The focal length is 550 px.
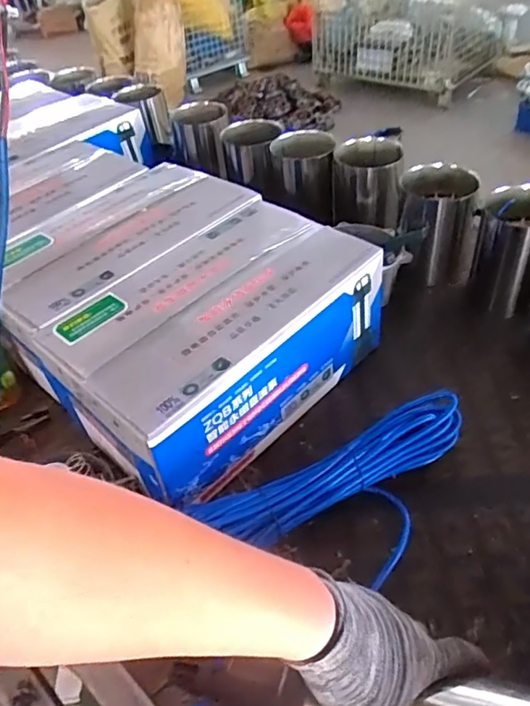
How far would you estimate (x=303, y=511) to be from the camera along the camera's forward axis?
0.618 metres

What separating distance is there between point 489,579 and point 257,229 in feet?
1.710

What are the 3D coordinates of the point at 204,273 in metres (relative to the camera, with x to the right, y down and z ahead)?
(-0.079, -0.104, 0.721)

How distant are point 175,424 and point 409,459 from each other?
0.282m

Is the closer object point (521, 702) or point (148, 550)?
point (148, 550)

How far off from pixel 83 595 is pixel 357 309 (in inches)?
21.82

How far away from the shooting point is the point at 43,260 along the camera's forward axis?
788 mm

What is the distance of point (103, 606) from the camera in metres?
0.263

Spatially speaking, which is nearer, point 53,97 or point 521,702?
point 521,702

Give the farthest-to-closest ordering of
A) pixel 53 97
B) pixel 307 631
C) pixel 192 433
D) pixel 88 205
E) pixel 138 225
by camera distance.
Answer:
pixel 53 97 → pixel 88 205 → pixel 138 225 → pixel 192 433 → pixel 307 631

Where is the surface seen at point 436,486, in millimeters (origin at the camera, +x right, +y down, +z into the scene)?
(205, 159, 660)

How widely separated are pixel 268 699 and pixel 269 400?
330 millimetres

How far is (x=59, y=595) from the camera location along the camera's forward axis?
0.248 metres

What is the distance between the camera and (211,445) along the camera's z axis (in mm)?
623

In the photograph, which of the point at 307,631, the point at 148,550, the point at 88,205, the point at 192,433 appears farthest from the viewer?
the point at 88,205

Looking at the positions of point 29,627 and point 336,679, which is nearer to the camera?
point 29,627

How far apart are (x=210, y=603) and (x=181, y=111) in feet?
3.576

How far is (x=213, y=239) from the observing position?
778 mm

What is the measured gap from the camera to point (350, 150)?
998mm

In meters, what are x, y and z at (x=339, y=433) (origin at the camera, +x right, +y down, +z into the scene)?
(0.098, 0.107, 0.734)

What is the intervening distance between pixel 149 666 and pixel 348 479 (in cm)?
28.0

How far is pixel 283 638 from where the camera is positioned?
0.338 meters

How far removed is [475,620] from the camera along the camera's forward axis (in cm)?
55.5
